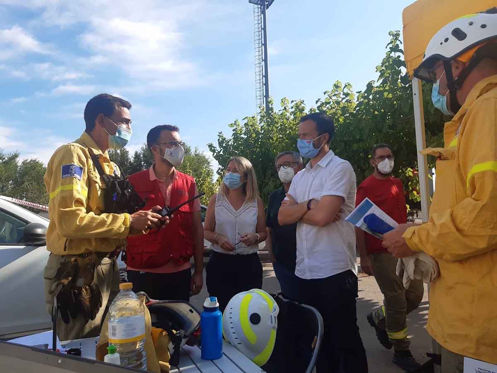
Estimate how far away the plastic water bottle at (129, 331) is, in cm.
151.6
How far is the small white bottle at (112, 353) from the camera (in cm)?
142.1
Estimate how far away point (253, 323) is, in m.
1.87
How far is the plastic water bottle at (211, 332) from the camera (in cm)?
175.5
